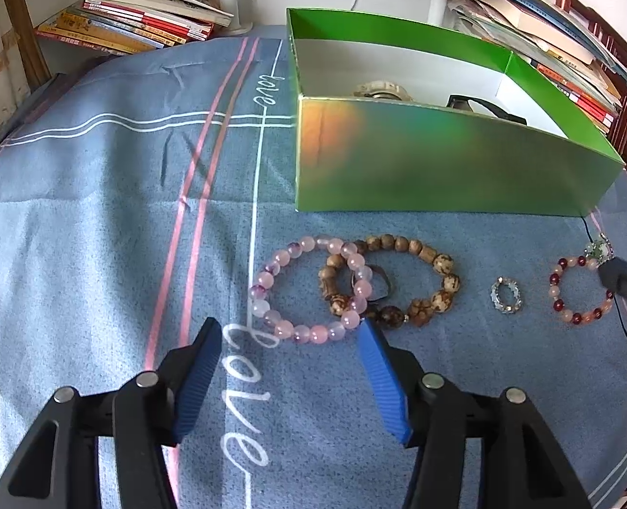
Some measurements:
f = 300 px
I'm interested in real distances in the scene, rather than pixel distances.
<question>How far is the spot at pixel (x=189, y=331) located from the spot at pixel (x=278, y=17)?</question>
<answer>54.8 cm.</answer>
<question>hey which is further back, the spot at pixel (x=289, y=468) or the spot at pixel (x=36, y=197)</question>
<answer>The spot at pixel (x=36, y=197).</answer>
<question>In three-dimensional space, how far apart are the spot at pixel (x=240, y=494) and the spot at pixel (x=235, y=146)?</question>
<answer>20.9 cm.</answer>
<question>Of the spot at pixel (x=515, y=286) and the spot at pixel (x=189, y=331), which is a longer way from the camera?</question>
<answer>The spot at pixel (x=515, y=286).</answer>
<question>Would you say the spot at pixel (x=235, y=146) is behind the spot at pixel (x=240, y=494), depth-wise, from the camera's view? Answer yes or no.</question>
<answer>Yes.</answer>
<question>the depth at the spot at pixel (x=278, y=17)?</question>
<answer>41.3 cm.</answer>
